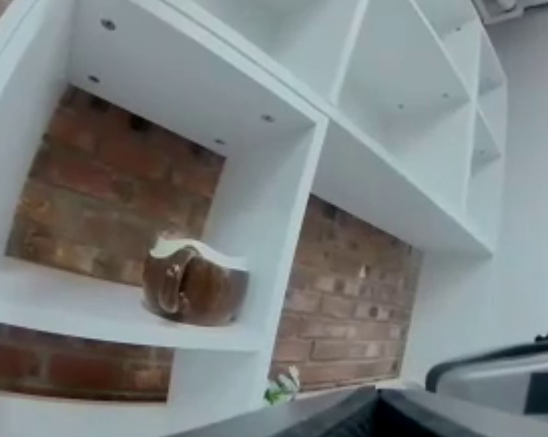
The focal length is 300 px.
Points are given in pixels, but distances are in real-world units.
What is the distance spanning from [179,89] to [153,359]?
17.00 inches

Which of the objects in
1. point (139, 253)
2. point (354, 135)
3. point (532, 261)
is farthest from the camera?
point (532, 261)

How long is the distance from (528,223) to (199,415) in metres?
1.216

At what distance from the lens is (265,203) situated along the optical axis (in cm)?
35.5

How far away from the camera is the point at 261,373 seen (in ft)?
0.926

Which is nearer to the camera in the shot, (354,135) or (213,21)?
(213,21)

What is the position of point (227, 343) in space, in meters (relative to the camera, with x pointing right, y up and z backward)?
(-0.046, -0.112, -0.272)

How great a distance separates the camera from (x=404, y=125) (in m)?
0.739

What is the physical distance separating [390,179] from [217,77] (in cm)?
29.0

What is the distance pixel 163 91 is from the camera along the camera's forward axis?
0.350 metres

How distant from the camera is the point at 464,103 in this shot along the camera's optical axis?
61.2 cm

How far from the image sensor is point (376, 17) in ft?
1.653

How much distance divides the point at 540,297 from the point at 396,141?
0.795 m

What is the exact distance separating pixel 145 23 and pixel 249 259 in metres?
0.248

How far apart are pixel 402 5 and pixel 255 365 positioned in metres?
0.605

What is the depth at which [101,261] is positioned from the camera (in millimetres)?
482

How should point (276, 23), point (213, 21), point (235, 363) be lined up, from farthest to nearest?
point (276, 23), point (235, 363), point (213, 21)

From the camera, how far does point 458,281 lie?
0.768 metres

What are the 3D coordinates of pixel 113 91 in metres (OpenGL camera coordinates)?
(-0.209, 0.159, -0.380)

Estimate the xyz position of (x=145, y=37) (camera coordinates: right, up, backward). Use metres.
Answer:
(-0.122, 0.159, -0.260)

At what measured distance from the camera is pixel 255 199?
0.378 meters

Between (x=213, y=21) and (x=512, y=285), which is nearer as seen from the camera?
(x=213, y=21)

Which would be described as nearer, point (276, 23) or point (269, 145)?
point (269, 145)
